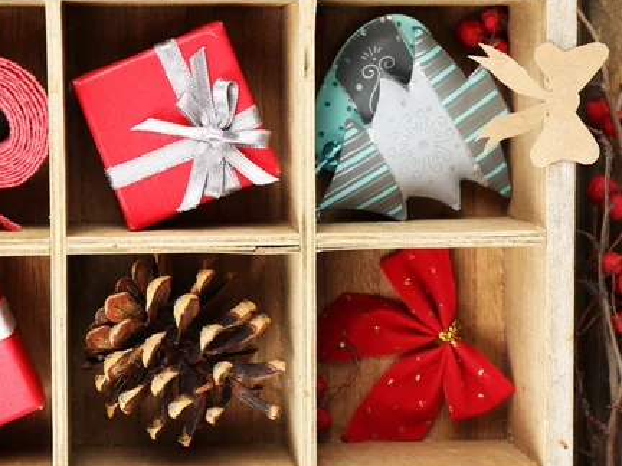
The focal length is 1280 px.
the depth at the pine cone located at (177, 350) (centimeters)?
45.3
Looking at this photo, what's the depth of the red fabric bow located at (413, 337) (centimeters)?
49.0
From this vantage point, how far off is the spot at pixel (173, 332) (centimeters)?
45.4
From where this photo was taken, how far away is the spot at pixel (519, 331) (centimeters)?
48.2
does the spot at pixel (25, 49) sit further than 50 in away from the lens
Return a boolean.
False
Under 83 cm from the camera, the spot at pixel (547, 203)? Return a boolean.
True
